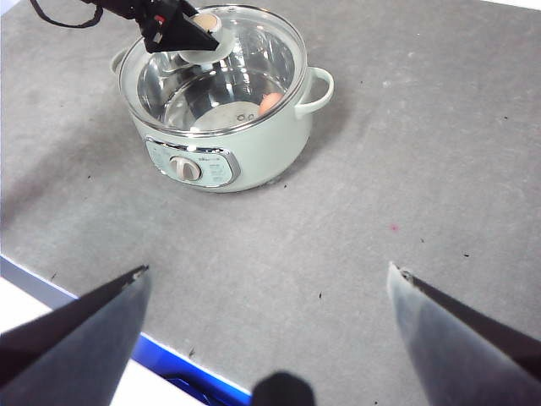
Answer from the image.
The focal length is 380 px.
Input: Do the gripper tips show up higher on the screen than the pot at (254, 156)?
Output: No.
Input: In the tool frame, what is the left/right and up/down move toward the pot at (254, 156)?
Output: Move the gripper 2.6 cm left and 4.4 cm down.
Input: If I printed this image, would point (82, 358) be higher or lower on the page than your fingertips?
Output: In the image, point (82, 358) appears lower than the fingertips.
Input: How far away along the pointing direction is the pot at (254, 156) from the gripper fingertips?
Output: 33.7 cm along the approach axis.
